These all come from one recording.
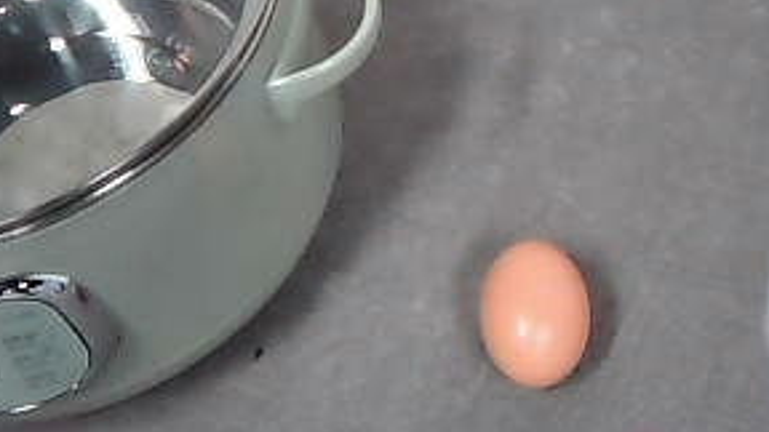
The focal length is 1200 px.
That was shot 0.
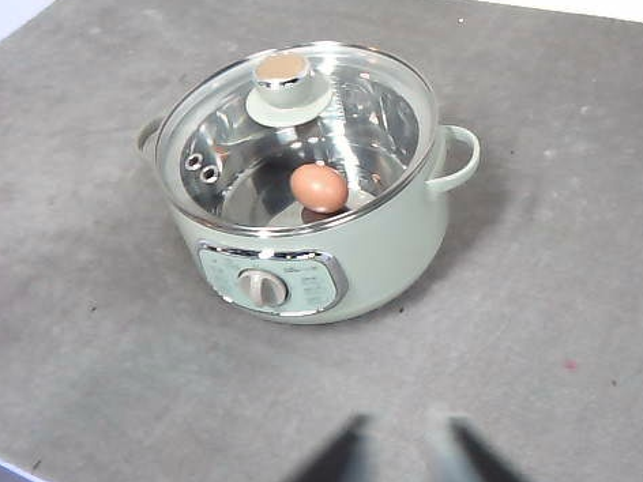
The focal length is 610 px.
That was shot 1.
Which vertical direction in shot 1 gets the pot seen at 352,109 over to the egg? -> Down.
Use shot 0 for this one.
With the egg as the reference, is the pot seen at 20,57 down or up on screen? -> Up.
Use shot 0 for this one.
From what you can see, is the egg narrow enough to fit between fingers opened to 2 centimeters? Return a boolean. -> False
